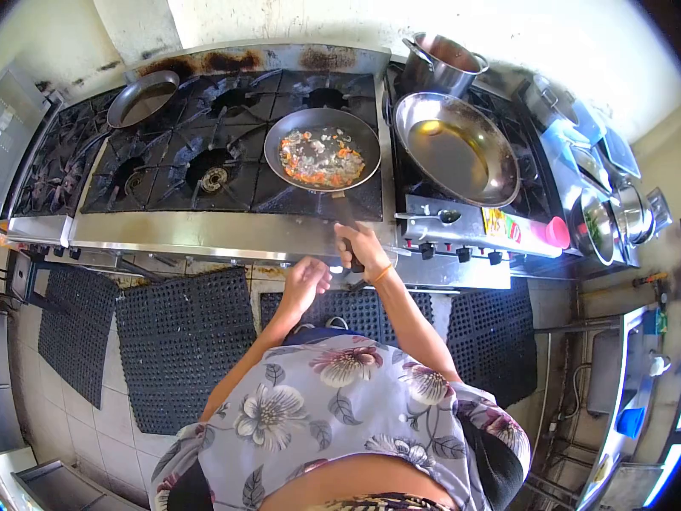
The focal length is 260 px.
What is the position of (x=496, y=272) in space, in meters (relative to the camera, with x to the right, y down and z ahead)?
(0.658, 0.068, 0.968)

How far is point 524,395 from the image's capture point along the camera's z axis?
4.817ft

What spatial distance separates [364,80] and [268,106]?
327 mm

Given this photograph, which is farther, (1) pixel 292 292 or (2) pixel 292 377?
(1) pixel 292 292

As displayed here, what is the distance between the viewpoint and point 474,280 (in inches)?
37.54

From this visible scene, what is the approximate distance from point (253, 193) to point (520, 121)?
3.842ft

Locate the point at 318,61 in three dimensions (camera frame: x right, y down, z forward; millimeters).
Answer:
(-61, -649, 700)

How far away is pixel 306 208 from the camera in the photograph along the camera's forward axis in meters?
0.597

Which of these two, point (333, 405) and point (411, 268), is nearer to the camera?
point (333, 405)

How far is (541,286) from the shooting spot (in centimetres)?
148.7

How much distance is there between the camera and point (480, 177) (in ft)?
2.123

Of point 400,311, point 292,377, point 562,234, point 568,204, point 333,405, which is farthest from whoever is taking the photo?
point 568,204

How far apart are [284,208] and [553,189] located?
101.9 cm

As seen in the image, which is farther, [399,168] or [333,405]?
[399,168]

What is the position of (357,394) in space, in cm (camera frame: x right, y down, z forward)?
(1.6, 12.0, 20.5)

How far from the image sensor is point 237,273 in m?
1.334

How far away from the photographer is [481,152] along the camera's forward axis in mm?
659

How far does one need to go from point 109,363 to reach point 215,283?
100.0cm

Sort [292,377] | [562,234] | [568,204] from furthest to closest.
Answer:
[568,204] > [562,234] > [292,377]

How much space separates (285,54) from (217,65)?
24.5 cm

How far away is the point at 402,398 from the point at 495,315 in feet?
5.296

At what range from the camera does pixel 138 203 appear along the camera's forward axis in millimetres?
553

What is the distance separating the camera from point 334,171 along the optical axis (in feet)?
1.833
